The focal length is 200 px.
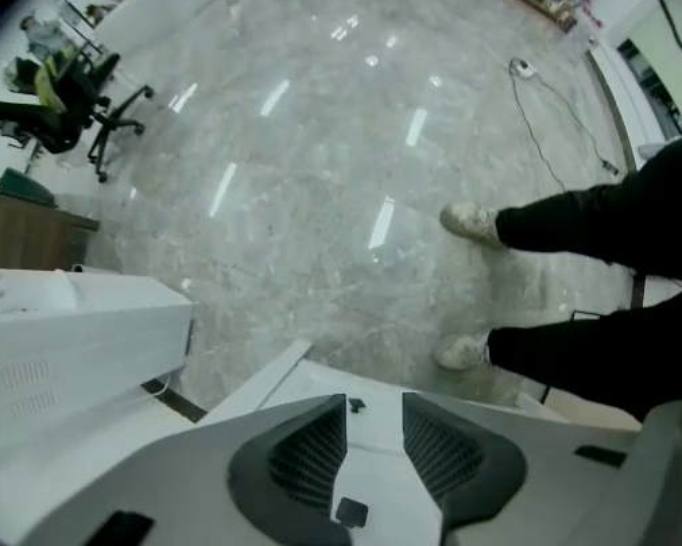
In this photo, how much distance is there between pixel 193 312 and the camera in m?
0.716

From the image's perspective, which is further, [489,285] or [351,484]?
[489,285]

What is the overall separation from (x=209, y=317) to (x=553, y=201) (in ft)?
3.858

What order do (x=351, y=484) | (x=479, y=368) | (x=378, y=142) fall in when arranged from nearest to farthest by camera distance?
(x=351, y=484), (x=479, y=368), (x=378, y=142)

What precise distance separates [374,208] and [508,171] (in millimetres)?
632

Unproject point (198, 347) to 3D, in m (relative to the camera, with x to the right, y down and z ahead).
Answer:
(-0.579, 0.279, 0.719)

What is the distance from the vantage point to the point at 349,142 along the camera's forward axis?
725 mm

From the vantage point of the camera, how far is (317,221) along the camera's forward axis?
0.713 meters

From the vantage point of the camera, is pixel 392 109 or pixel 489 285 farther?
pixel 392 109

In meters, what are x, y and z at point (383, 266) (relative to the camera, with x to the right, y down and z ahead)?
(0.143, -0.024, 0.682)

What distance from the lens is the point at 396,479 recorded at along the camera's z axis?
191 millimetres

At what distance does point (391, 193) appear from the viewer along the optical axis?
2.289 ft

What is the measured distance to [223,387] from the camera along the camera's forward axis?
0.700 meters

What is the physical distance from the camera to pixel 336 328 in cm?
67.9

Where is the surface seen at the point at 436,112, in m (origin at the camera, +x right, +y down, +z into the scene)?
(0.376, -0.706, 0.708)

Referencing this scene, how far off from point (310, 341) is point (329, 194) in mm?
519

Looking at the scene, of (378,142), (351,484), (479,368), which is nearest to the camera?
(351,484)

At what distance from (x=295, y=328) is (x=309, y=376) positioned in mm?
273

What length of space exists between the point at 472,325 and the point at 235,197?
1020 millimetres

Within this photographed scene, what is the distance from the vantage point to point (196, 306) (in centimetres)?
72.9

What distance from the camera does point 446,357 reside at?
59.3cm

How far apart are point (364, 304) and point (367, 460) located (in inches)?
19.15
